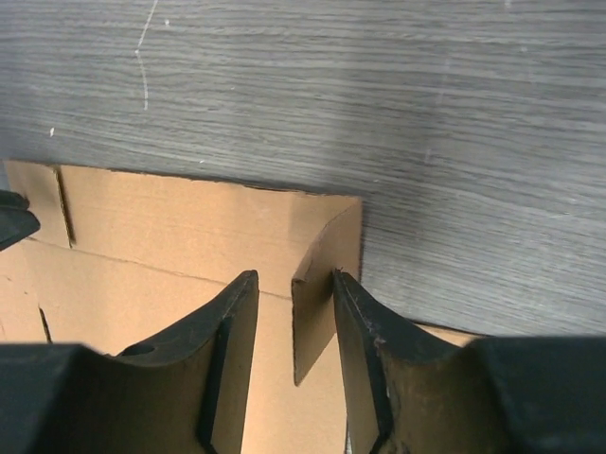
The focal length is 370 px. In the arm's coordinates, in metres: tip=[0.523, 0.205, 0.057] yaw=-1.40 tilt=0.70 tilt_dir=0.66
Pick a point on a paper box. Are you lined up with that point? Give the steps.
Paper box: pixel (131, 250)
Spot straight below the gripper: (321, 248)
Error right in the image ≈ -0.128 m
Error up in the image ≈ -0.017 m
Image right, in the arm's axes = (cos(yaw), sin(yaw)) = (cos(-1.40), sin(-1.40)) = (0.170, -0.985)
Image up, in the arm's axes = (-sin(yaw), cos(yaw)) = (0.985, 0.170)
Move = error right × image right + error up × image up = -0.128 × (0.170, -0.985) + (-0.017) × (0.985, 0.170) = (-0.039, 0.123) m
Target = tip + move = (0.523, 0.205) + (-0.039, 0.123) = (0.484, 0.328) m
Length of the move = √((-0.039)² + 0.123²) = 0.129 m
Lined up (within 0.02 m)? 0.129 ≥ 0.02, so no
